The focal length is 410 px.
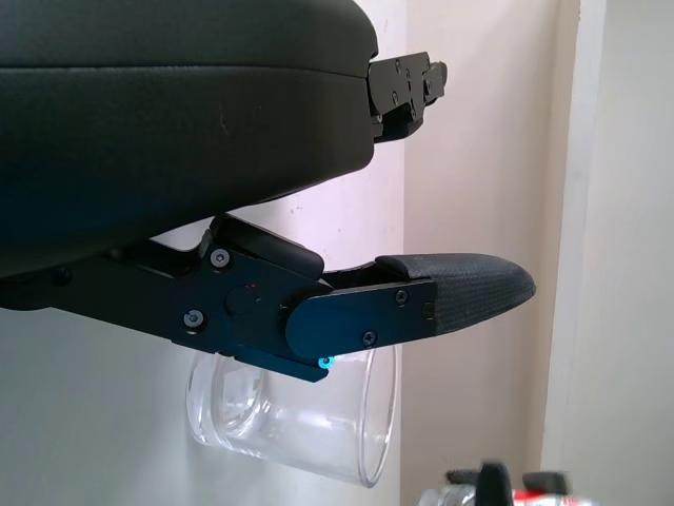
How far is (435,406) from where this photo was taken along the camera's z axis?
59.1cm

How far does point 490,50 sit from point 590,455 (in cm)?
55.5

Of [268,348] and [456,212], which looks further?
[456,212]

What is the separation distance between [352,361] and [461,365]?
0.458 metres

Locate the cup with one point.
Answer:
(295, 421)

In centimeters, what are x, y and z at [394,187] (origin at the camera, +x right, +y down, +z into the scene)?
(6.8, -7.4, 48.4)

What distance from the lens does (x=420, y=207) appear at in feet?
1.823

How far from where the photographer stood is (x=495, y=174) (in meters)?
0.524

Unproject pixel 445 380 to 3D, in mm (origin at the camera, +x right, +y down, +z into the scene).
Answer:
(155, 182, 581)

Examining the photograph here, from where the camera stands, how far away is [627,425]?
0.544 meters

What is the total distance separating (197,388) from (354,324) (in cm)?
9.8

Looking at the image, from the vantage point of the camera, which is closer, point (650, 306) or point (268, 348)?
point (268, 348)

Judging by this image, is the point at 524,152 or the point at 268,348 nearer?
the point at 268,348

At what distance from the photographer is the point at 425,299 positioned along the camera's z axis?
0.309 feet

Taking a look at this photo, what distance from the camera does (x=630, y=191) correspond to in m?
0.500

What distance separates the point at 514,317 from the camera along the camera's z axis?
0.542 meters

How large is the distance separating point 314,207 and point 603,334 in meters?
0.469

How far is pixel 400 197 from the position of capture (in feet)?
1.705
